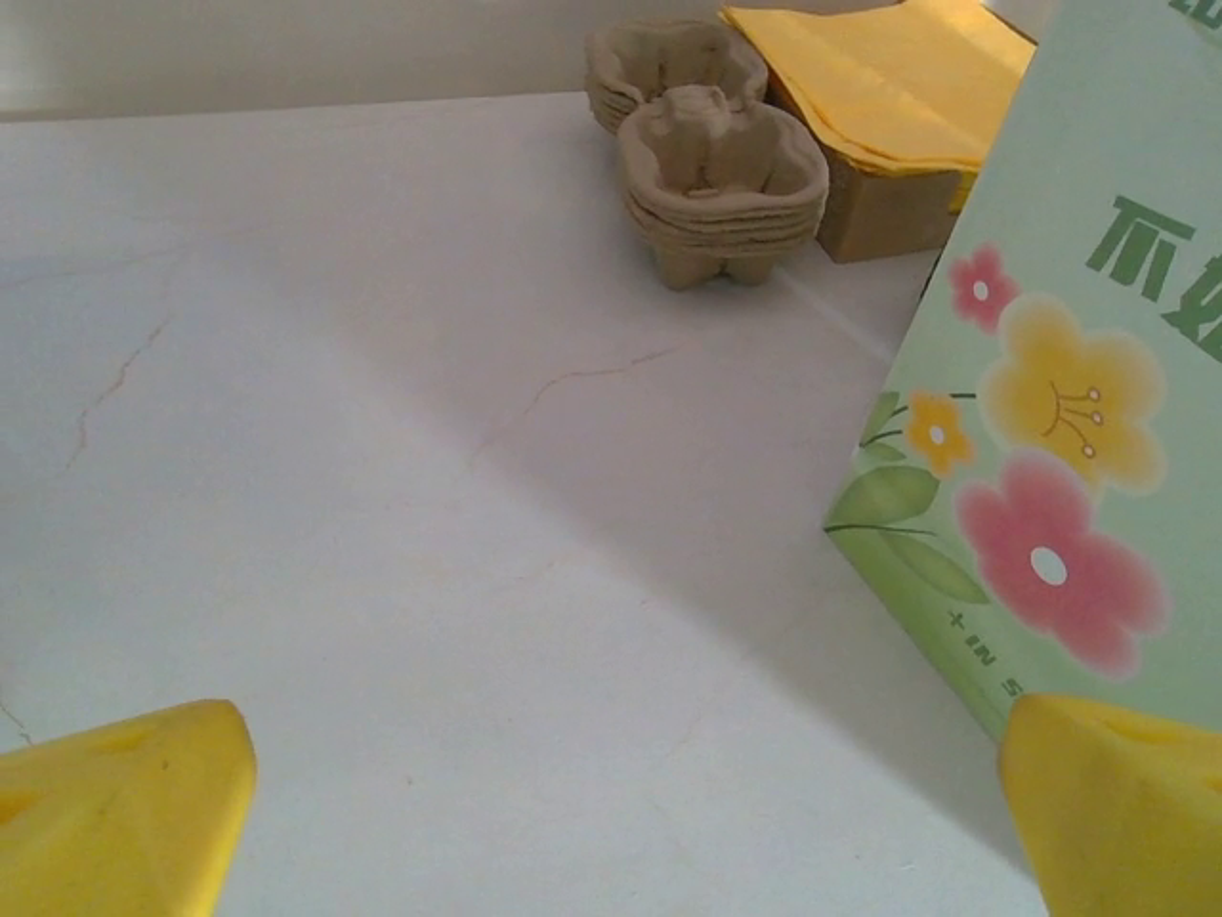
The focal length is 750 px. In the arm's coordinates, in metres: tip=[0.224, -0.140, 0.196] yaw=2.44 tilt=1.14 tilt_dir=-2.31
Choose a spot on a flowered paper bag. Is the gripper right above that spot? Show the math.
Flowered paper bag: at (1028, 507)
Where the gripper would land: below the image
Gap right in the image ≈ 0.125 m
Gap up in the image ≈ 0.095 m
Image right, in the arm's axes = (cos(yaw), sin(yaw)) = (cos(2.44), sin(2.44)) = (-0.764, 0.645)
Image up, in the arm's axes = (-sin(yaw), cos(yaw)) = (-0.645, -0.764)
Move = gap right × image right + gap up × image up = 0.125 × (-0.764, 0.645) + 0.095 × (-0.645, -0.764) = (-0.157, 0.008) m
Target = tip + move = (0.224, -0.140) + (-0.157, 0.008) = (0.067, -0.132) m
Length of the move = √((-0.157)² + 0.008²) = 0.157 m
Lined up (within 0.02 m)? 0.157 ≥ 0.02, so no
